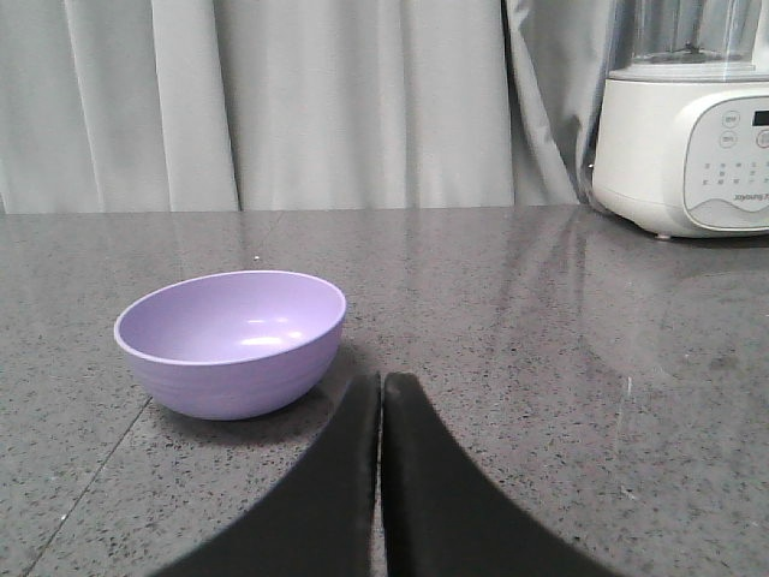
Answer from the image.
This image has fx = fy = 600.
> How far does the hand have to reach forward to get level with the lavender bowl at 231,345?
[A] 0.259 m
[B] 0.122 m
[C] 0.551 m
[A]
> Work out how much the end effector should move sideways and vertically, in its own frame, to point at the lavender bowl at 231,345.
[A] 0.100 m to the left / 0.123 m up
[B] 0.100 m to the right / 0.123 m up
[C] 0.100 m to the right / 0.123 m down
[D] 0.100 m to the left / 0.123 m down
[D]
